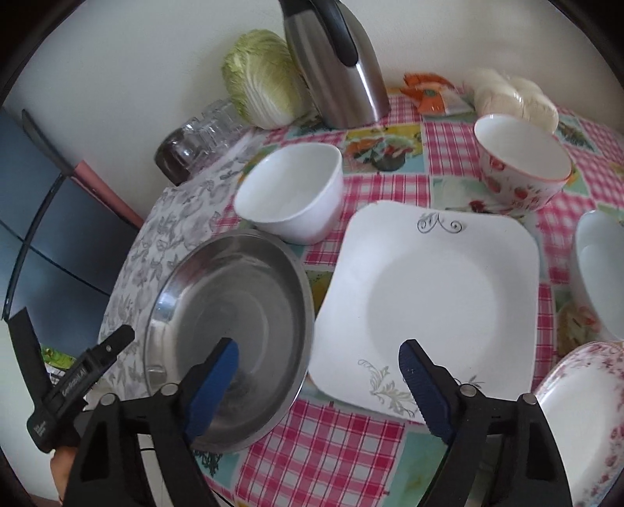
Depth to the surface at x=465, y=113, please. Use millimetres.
259

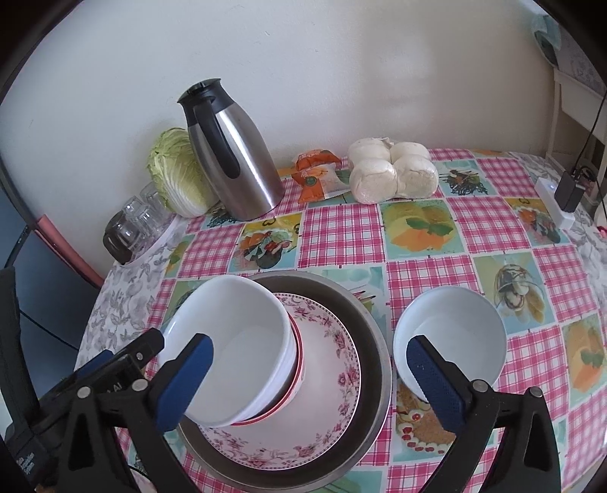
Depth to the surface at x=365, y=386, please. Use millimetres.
170

